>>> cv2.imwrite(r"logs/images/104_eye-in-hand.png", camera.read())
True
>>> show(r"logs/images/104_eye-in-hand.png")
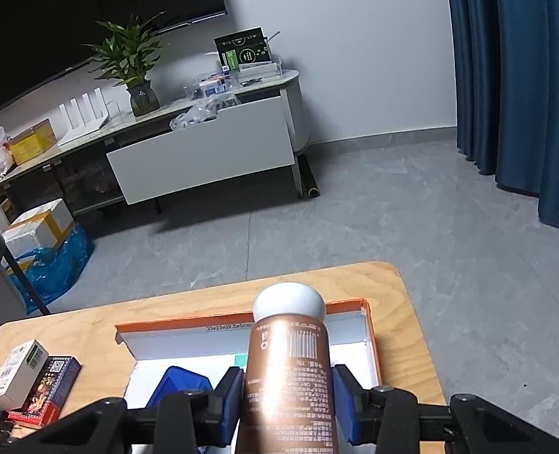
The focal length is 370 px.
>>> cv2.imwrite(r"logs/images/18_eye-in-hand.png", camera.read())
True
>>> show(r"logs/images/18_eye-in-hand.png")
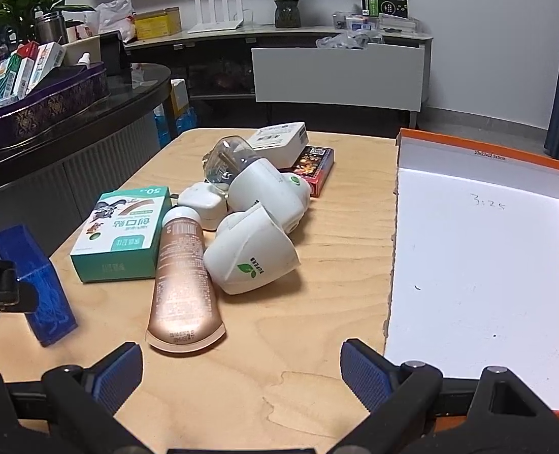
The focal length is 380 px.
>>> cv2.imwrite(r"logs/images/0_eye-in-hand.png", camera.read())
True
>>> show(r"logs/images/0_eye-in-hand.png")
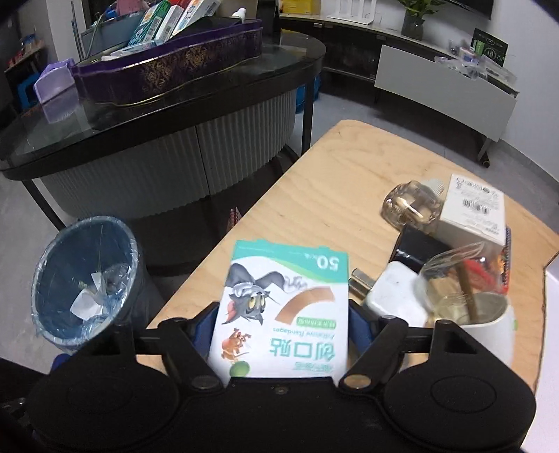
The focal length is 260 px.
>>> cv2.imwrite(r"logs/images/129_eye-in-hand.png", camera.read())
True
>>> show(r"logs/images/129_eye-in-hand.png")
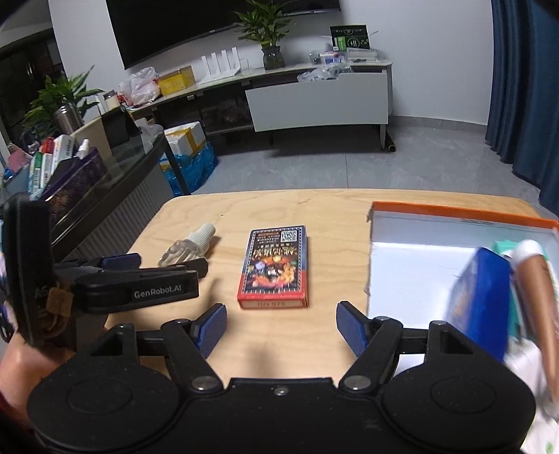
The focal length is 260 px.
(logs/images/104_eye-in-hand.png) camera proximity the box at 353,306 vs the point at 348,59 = the box at 353,306
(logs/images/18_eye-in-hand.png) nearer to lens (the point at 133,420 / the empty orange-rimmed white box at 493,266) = the point at 133,420
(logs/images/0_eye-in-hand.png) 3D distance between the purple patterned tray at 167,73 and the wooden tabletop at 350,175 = 9.5 inches
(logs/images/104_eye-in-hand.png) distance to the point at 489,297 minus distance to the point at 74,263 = -19.0 inches
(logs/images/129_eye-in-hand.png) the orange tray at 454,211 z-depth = 8.0 inches
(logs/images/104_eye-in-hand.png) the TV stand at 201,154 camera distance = 47.2 inches
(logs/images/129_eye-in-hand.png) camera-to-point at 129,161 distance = 18.3 inches
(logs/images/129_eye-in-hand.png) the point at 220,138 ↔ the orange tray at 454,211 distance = 59.6 inches
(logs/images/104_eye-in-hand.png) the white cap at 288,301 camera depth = 5.8 inches
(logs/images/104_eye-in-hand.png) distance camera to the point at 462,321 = 30.4 inches
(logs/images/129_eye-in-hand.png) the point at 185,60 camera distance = 49.6 inches
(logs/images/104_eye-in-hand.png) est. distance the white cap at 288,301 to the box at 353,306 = 6.1 inches
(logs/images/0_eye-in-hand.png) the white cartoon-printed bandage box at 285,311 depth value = 4.8 inches
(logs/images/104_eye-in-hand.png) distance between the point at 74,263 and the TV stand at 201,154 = 25.7 inches
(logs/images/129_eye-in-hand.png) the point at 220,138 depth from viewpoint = 58.1 inches
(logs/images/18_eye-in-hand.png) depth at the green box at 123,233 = 11.7 inches
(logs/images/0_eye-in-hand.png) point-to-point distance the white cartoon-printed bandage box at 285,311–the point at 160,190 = 13.4 inches
